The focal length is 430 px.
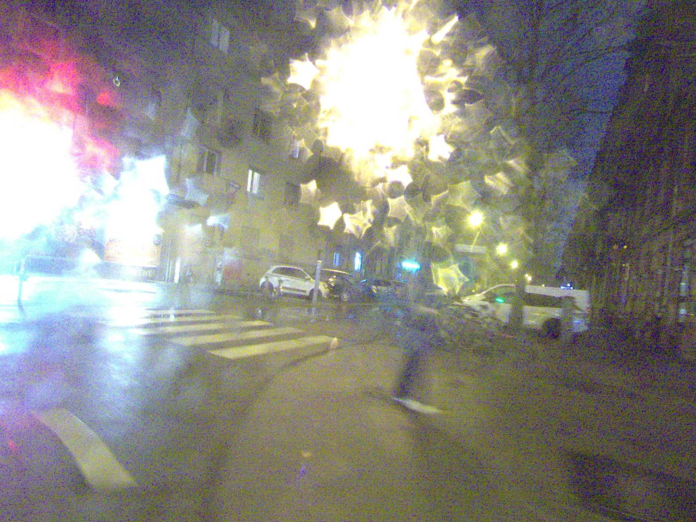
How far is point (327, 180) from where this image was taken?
31.5 metres

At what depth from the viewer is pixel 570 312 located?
1341 centimetres

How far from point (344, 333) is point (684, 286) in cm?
1243

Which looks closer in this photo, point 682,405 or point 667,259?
point 682,405

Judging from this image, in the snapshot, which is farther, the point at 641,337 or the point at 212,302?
the point at 641,337

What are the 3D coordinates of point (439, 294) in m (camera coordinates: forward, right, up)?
(5.14, 1.08, -0.39)

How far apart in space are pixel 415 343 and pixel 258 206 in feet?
72.8

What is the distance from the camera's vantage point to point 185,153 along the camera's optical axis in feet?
67.4

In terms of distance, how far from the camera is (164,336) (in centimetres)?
1999

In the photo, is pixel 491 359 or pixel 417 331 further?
pixel 491 359

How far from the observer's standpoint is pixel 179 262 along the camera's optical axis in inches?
797

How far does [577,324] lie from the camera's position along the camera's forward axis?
14911 millimetres

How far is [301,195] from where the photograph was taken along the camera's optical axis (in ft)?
98.9

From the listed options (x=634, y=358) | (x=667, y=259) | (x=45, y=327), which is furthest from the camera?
(x=667, y=259)

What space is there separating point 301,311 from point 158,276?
6889 mm

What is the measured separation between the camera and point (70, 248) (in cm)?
1568

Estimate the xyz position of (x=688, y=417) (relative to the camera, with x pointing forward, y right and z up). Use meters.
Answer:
(5.86, 4.61, -2.05)

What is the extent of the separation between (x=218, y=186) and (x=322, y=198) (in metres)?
13.0

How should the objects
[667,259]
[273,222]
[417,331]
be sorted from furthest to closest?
[273,222]
[667,259]
[417,331]

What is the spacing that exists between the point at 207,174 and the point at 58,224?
701 cm

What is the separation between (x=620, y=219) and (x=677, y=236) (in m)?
15.8

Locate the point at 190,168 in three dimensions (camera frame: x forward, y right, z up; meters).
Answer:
(20.77, -7.66, 4.33)

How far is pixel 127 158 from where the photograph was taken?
62.6 ft
